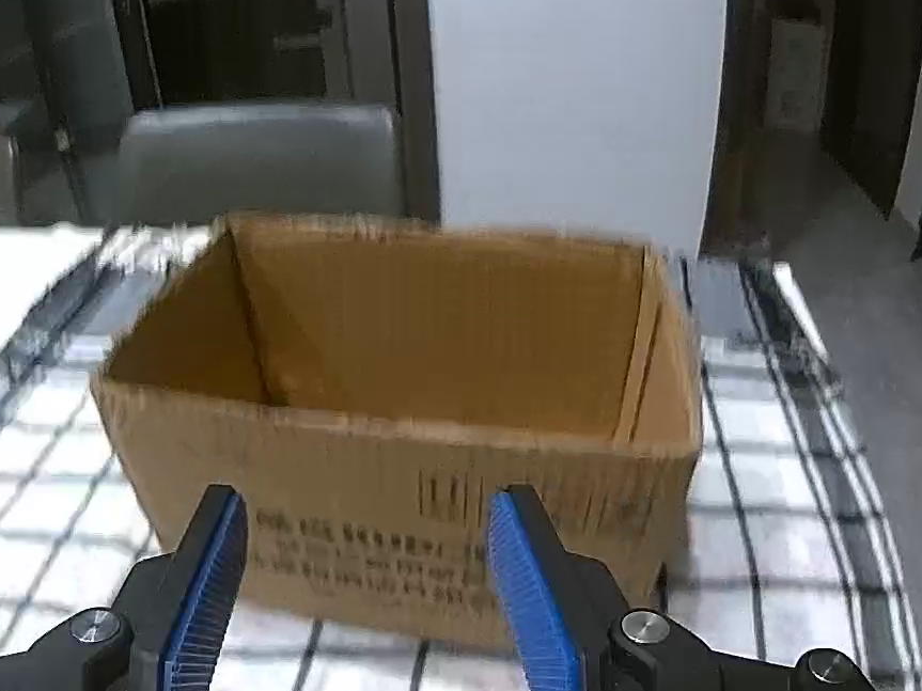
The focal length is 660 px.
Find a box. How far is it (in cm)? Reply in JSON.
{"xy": [368, 376], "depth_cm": 39.5}
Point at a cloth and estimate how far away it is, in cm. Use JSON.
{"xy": [788, 564], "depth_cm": 30.0}
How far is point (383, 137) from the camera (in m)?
0.67
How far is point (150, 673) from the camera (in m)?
0.07
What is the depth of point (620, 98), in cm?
121.2
